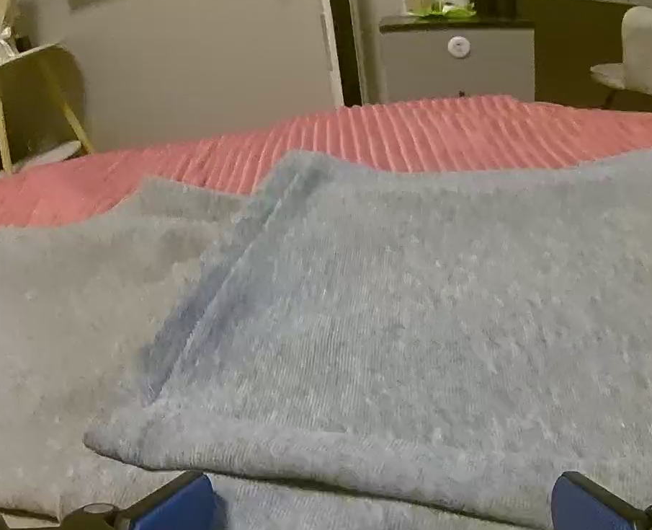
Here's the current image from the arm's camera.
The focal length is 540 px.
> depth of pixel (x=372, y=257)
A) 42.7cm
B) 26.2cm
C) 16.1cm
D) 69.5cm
B) 26.2cm
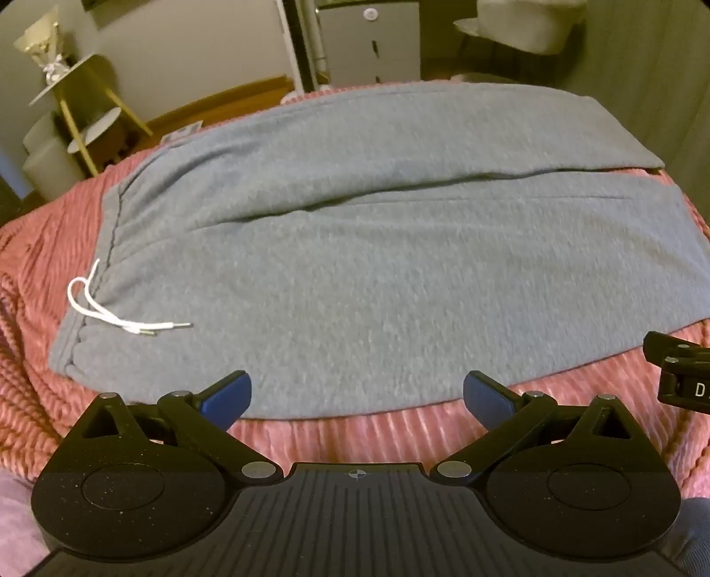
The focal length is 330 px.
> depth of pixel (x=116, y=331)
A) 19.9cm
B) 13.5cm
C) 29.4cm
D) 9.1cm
C) 29.4cm
